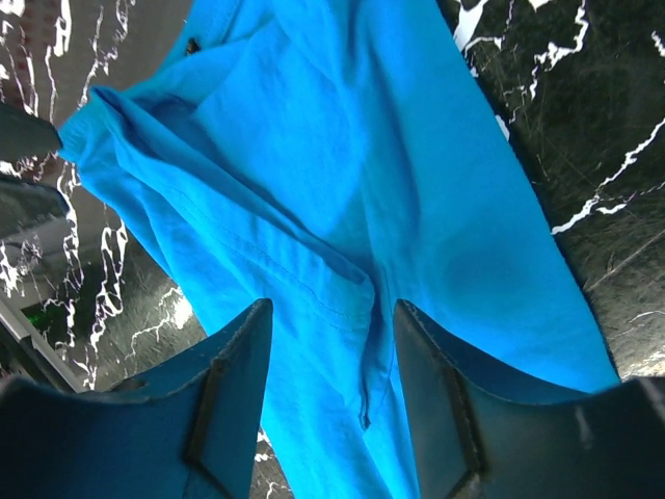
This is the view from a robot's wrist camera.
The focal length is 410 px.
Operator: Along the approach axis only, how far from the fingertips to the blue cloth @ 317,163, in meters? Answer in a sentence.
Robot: Counting only the direction the gripper points, the blue cloth @ 317,163 is ahead of the jaw tips by 0.058 m.
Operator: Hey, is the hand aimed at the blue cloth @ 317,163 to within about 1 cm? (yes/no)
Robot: No
